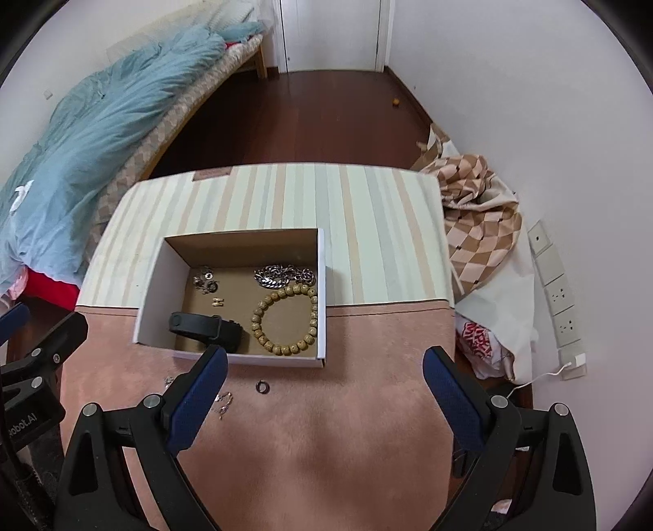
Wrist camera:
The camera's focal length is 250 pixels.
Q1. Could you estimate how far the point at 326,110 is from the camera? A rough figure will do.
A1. 128 centimetres

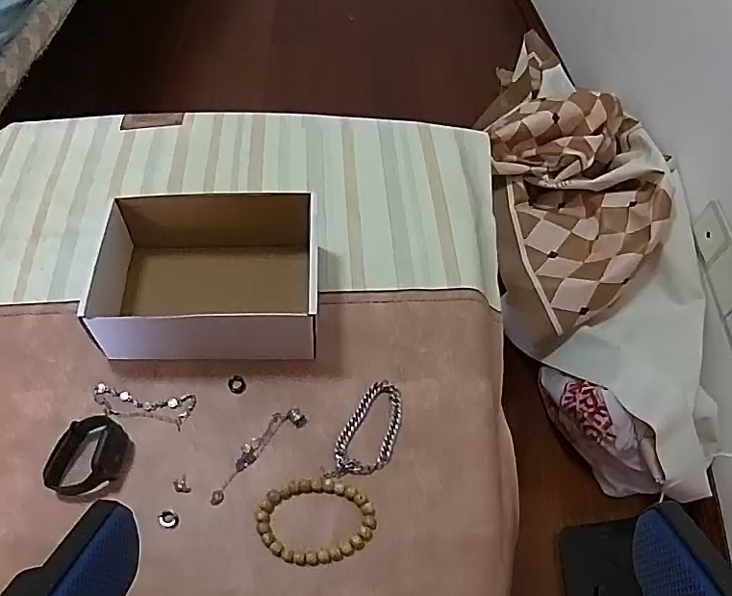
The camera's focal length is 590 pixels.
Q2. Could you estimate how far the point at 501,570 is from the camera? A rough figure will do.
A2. 40 centimetres

